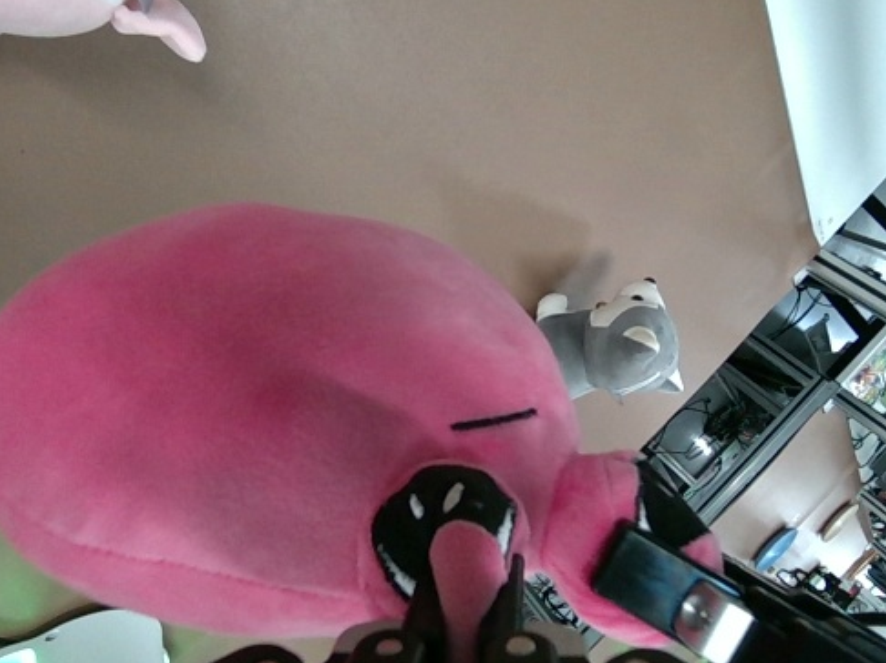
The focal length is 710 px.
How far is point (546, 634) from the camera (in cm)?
13.0
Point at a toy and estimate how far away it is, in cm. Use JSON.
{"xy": [248, 418], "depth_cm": 17.5}
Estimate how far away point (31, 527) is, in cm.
16.6
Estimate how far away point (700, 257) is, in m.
0.982
